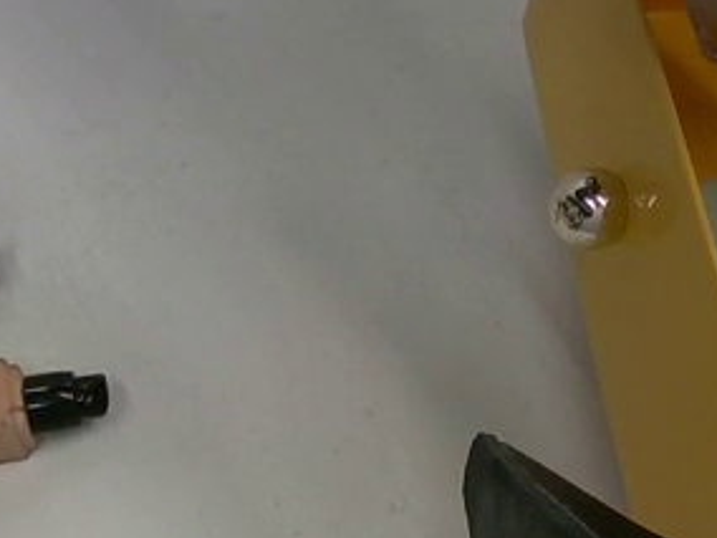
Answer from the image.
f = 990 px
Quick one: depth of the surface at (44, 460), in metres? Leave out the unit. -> 0.37
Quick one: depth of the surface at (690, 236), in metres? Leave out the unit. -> 0.25
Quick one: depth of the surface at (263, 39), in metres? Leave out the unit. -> 0.49
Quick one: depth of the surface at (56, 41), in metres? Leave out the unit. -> 0.48
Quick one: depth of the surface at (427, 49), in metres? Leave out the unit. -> 0.49
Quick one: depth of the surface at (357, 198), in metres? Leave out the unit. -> 0.45
